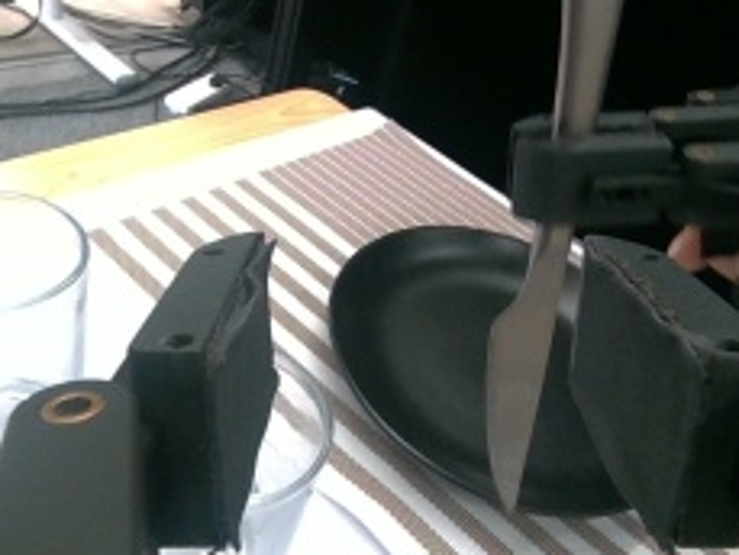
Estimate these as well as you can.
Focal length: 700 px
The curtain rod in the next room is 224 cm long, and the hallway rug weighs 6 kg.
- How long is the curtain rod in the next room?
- The curtain rod is 224 cm long.
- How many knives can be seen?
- There is one knife.
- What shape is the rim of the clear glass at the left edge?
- Round, like a circle
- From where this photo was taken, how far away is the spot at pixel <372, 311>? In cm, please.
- Approx. 40.3 centimeters.
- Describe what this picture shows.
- A silver knife is held upright by a black gripper over a dark plate on a striped placemat, with clear glassware nearby on a table.
